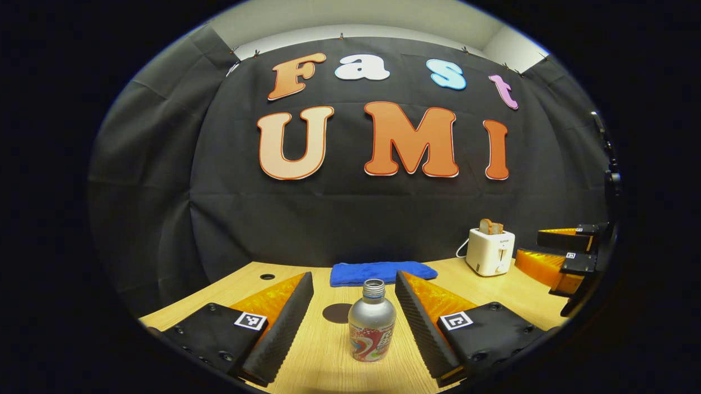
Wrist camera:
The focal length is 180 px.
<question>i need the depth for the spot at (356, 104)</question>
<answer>607 mm or so.</answer>
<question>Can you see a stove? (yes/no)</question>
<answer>no</answer>
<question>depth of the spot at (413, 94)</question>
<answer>Maybe 593 mm.</answer>
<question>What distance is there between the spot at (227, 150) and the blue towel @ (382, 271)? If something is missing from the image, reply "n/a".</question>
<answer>807 mm or so.</answer>
